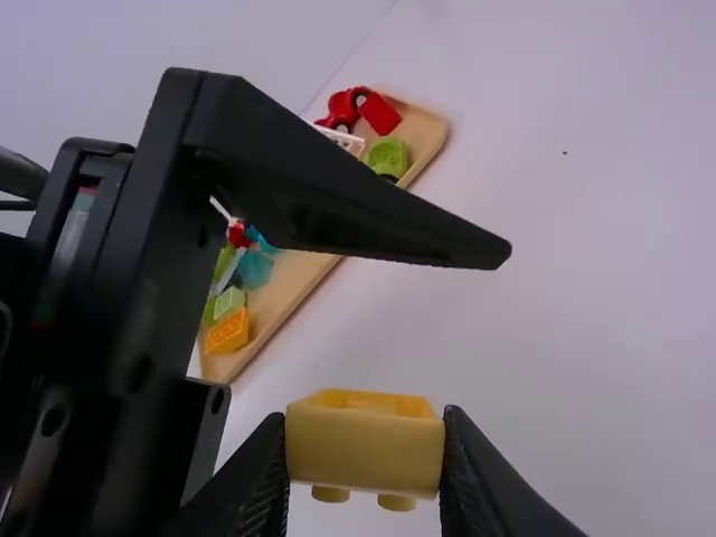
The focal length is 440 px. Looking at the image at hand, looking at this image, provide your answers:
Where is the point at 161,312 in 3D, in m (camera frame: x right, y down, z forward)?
(-0.044, 0.009, 0.096)

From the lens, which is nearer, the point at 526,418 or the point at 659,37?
the point at 526,418

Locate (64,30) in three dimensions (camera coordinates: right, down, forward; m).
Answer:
(-0.402, -0.331, 0.591)

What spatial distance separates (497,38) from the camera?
0.462 m

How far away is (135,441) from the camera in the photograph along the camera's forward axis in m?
0.103

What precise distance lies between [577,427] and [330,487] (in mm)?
181

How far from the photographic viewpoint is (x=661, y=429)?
0.200 meters

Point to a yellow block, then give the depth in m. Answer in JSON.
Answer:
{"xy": [364, 442], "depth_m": 0.088}

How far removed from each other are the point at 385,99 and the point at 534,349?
0.389 meters

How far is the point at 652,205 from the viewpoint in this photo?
0.844 ft

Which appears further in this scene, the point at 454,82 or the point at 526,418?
the point at 454,82

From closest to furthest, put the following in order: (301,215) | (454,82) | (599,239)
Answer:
(301,215) < (599,239) < (454,82)

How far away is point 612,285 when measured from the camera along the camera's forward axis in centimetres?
24.9

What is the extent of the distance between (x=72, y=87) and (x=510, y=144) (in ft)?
2.029

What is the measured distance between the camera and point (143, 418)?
10.4cm

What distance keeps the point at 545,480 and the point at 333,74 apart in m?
0.695

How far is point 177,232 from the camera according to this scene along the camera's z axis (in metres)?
0.097

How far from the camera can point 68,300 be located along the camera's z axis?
0.084 meters
